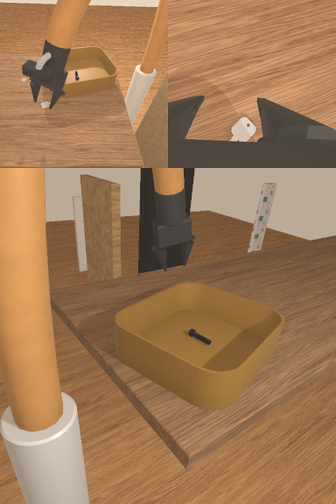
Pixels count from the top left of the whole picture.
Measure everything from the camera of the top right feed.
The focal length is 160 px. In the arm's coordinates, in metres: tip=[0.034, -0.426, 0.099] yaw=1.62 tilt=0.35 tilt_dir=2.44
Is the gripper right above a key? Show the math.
Key: pixel (242, 130)
Spot straight below the gripper: (221, 92)
Error right in the picture ~ 0.026 m
Error up in the picture ~ -0.044 m
Picture right, in the arm's axes = (cos(yaw), sin(yaw)) = (cos(1.62), sin(1.62)) = (-0.049, 0.999)
Picture up, in the arm's axes = (-sin(yaw), cos(yaw)) = (-0.999, -0.049)
Move = error right * picture right + error up * picture up = 0.026 * (-0.049, 0.999) + (-0.044) * (-0.999, -0.049) = (0.043, 0.028) m
Target = tip + move = (0.034, -0.426) + (0.043, 0.028) = (0.077, -0.398) m
Length of the move = sqrt(0.043**2 + 0.028**2) = 0.051 m
Lined up (within 0.02 m)? 0.051 >= 0.02, so no
